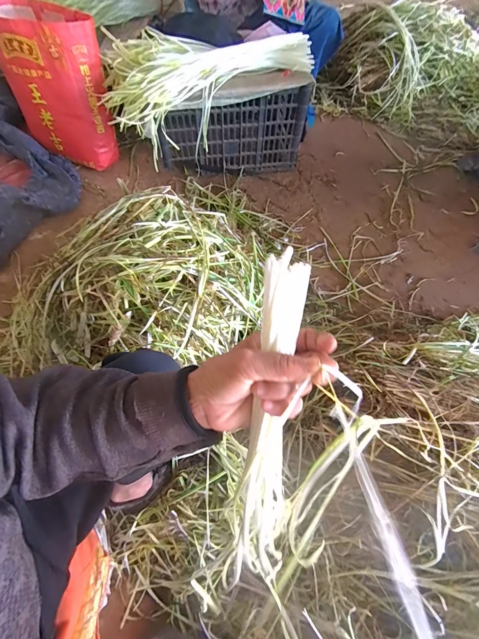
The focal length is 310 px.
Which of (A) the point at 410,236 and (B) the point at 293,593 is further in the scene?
(A) the point at 410,236

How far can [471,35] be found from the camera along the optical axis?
56.74 inches

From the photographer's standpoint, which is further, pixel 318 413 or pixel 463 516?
pixel 318 413

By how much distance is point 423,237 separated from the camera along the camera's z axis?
42.02 inches

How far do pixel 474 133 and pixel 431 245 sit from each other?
0.68 m

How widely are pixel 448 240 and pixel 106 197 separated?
1222mm

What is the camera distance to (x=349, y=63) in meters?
1.41

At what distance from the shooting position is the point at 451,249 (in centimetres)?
105.4

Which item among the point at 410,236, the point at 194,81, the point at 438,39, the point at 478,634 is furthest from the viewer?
the point at 438,39

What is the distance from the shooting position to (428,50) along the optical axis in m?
1.37

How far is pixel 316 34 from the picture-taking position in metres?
1.22

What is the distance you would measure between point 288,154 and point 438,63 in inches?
36.95

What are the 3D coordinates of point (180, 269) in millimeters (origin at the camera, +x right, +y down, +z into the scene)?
(-115, -98, 601)

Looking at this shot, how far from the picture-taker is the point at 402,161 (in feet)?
4.08

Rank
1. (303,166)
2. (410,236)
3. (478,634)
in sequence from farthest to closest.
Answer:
(303,166) → (410,236) → (478,634)

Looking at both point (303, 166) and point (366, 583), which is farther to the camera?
point (303, 166)

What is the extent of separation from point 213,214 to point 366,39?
4.333 feet

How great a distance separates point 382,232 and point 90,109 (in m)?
1.05

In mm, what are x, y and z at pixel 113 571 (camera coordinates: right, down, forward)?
(-250, 501, 609)

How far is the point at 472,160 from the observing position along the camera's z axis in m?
1.26

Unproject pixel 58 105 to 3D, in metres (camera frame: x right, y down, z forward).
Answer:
(-0.584, -0.692, 0.990)

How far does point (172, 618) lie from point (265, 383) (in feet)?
2.14

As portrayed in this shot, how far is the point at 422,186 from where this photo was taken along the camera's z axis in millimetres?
1188
